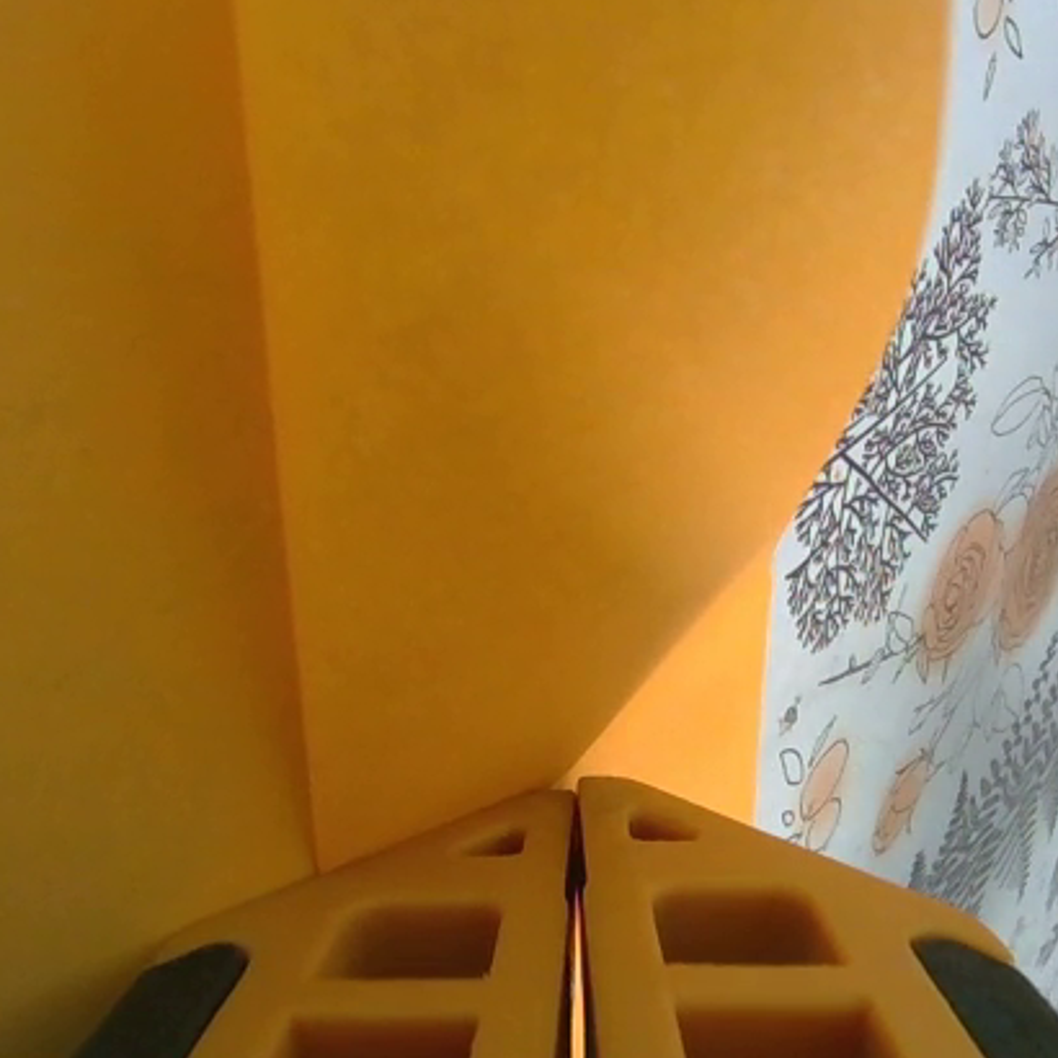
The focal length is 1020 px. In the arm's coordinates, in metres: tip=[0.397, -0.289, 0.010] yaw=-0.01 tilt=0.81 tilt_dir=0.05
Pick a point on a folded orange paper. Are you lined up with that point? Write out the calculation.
Folded orange paper: pixel (568, 251)
Where the gripper would land, going straight down: (554, 819)
Error right in the picture: about 0.000 m
Error up in the picture: about 0.054 m
Picture right, in the arm's axes = (cos(yaw), sin(yaw)) = (cos(-0.01), sin(-0.01)) = (1.000, -0.010)
Picture up, in the arm's axes = (-sin(yaw), cos(yaw)) = (0.010, 1.000)
Move = error right * picture right + error up * picture up = 0.000 * (1.000, -0.010) + 0.054 * (0.010, 1.000) = (0.001, 0.054) m
Goal = tip + move = (0.397, -0.289) + (0.001, 0.054) = (0.398, -0.235) m
Distance to move = sqrt(0.001^2 + 0.054^2) = 0.054 m
Lined up (within 0.02 m)? 0.054 >= 0.02, so no
